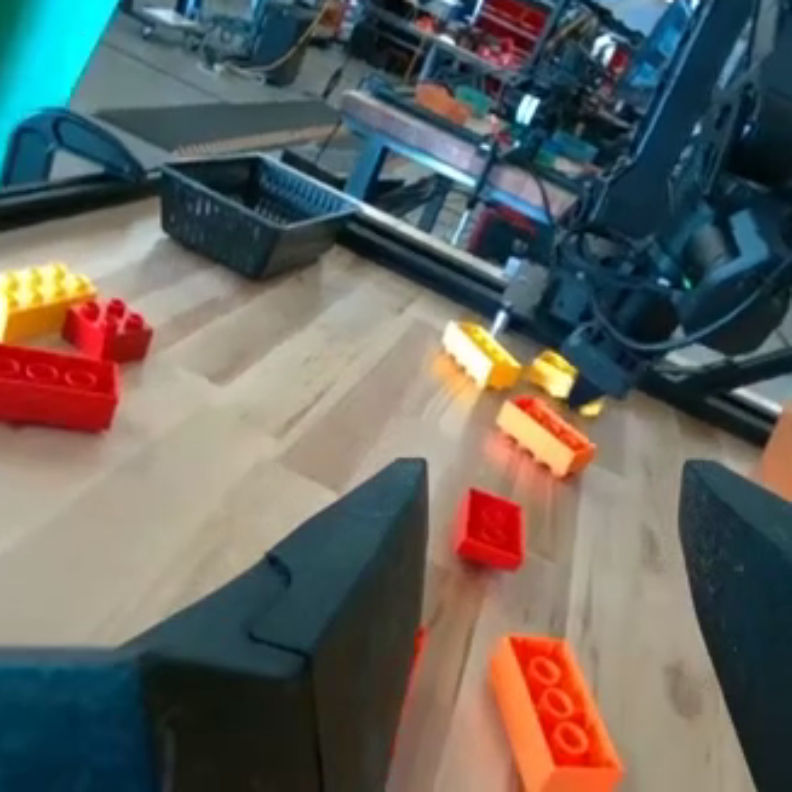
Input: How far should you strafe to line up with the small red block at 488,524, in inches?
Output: 0.6 inches to the left
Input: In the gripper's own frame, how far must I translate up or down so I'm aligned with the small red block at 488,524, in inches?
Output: 6.4 inches down
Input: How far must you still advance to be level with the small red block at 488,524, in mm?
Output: 261 millimeters
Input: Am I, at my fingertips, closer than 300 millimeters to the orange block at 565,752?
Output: yes
